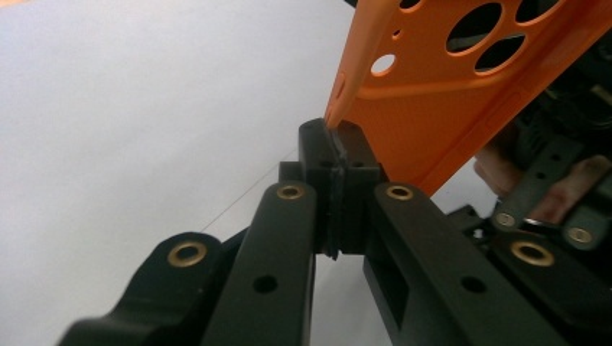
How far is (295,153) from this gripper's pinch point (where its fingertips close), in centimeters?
20.0

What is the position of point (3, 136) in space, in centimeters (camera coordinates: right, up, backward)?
(-22.9, 2.8, -23.6)

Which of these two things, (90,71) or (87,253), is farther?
(90,71)

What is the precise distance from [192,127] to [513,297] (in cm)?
28.3

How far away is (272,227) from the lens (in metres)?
0.07

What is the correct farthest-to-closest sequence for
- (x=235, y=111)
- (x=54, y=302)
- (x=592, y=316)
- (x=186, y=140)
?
(x=235, y=111) → (x=186, y=140) → (x=54, y=302) → (x=592, y=316)

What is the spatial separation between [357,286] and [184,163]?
177 mm

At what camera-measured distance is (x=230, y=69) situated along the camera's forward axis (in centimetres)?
34.1

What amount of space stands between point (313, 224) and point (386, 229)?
17 mm

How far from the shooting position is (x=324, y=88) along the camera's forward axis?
369 millimetres

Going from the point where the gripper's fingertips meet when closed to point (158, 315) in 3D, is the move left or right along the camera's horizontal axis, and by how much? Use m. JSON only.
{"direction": "left", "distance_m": 0.028}

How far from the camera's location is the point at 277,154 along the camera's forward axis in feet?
0.99

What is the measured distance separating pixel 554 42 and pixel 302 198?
10.6 centimetres

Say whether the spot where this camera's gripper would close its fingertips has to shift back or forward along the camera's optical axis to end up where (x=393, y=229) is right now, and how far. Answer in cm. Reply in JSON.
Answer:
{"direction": "back", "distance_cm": 4.0}

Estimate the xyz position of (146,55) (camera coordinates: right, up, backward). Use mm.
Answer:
(-164, 121, -319)

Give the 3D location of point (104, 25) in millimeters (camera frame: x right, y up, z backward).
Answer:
(-211, 155, -325)

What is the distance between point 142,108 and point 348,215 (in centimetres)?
26.2

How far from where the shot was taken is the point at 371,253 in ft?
0.29

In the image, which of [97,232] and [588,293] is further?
[97,232]

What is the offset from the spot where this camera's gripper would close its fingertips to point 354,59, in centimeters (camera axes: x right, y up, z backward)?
(1.1, 3.1, 0.9)

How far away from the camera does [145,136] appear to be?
0.886 feet

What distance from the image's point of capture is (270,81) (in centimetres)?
34.9

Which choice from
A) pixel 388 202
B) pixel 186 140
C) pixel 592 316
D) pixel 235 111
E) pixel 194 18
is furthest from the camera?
pixel 194 18

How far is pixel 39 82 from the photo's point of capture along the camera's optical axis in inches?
10.58

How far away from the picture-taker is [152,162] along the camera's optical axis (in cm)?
26.0

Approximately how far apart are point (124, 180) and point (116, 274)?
0.239 ft
